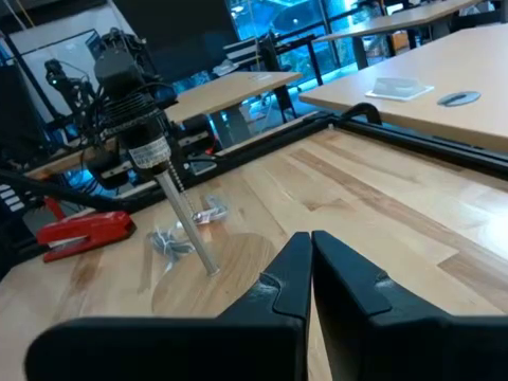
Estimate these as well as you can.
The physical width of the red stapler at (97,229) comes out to 6.0 cm.
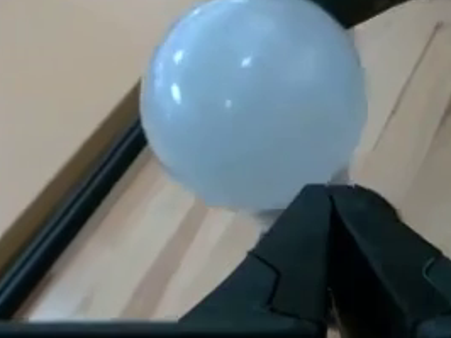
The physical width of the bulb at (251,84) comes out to 5.3 cm.
